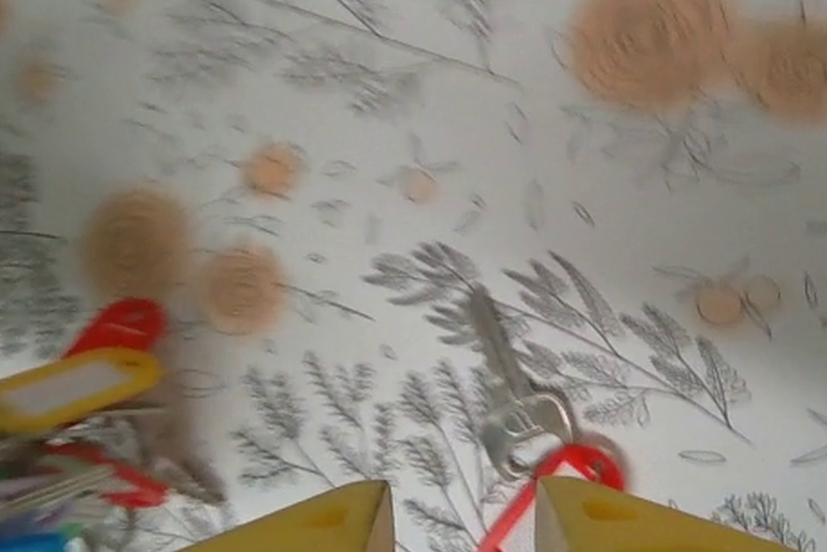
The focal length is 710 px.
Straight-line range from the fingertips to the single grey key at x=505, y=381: 4.0 in.
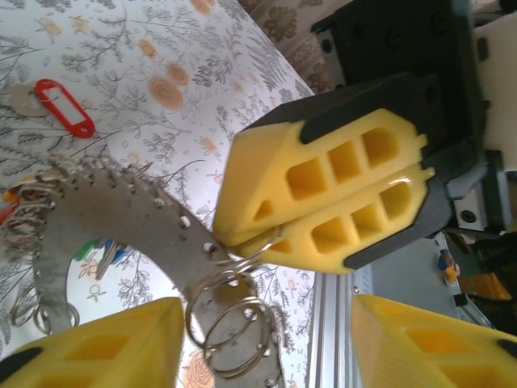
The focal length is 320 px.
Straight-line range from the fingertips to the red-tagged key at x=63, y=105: 9.0 in.
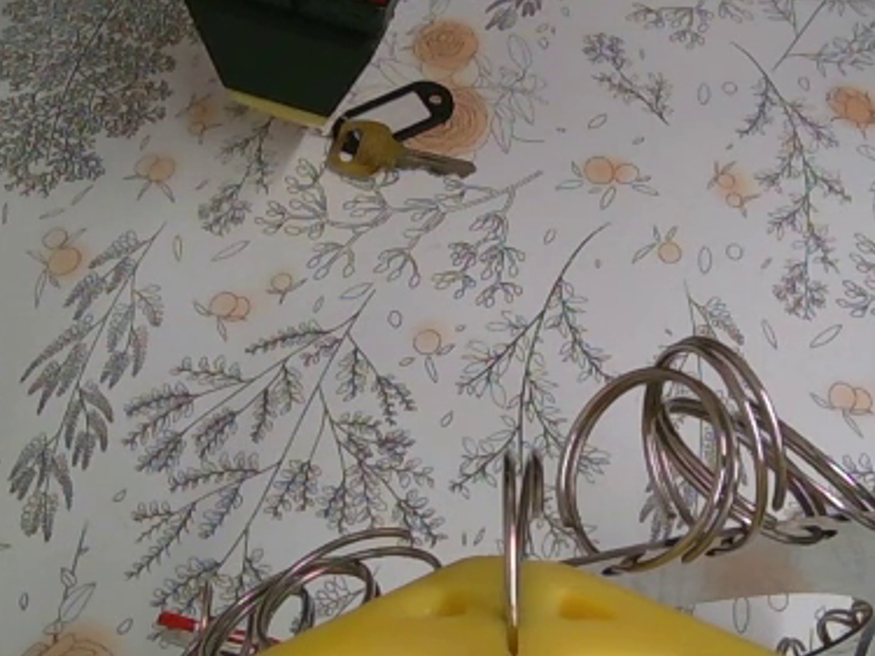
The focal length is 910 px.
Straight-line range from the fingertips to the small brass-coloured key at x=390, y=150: 10.2 in.
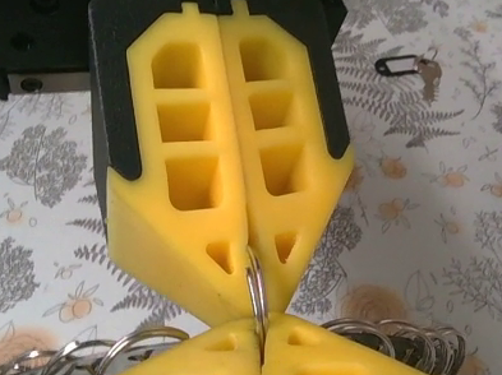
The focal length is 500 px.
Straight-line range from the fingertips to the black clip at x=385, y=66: 14.8 in.
